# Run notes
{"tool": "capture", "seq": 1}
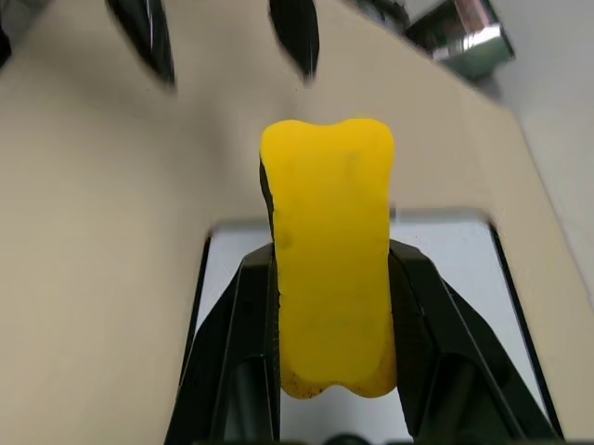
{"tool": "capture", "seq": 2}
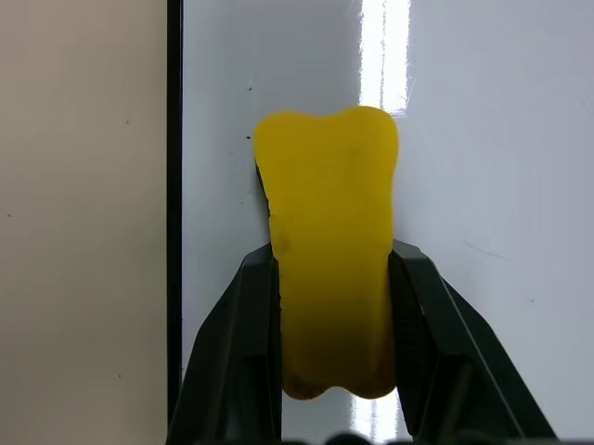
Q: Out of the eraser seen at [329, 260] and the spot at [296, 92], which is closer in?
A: The eraser seen at [329, 260] is the nearer one.
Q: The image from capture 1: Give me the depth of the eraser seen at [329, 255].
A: Somewhere near 8.1 cm.
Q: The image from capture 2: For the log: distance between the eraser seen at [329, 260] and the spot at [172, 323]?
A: Around 5.2 cm, point to point.
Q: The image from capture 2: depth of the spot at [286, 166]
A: Roughly 8.6 cm from the viewpoint.
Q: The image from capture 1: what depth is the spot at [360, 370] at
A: 7.6 cm from the camera.
